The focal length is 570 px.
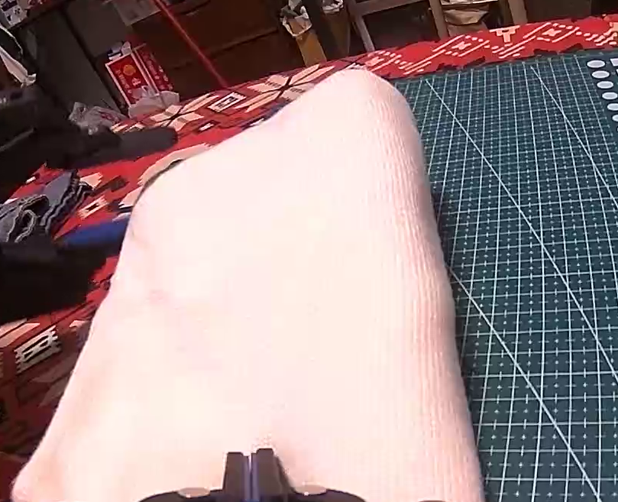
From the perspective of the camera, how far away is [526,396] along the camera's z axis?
175 millimetres

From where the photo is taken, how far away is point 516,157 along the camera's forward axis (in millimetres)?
289

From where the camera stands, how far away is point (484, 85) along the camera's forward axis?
37.7 cm

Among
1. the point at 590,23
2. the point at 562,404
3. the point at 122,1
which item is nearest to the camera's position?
the point at 562,404

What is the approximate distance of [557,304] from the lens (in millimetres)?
201

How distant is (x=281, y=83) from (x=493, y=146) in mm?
278

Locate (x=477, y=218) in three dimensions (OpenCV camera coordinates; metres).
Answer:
(0.079, -0.016, 0.260)

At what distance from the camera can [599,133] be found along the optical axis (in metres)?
0.281

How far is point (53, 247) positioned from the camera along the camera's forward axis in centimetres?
26.9

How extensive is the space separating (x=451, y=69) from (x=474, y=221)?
0.720 ft

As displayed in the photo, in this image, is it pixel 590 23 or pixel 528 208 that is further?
pixel 590 23

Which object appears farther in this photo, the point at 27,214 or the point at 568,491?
the point at 27,214

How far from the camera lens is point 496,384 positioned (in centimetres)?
18.4

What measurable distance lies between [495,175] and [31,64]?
2121mm

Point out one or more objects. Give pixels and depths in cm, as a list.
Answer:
- green cutting mat (615,286): 19.6 cm

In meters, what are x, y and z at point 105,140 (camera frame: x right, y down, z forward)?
(-0.091, -0.053, 0.244)

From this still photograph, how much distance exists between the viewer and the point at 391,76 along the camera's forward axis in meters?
0.458

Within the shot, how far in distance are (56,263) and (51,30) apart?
2.376 metres
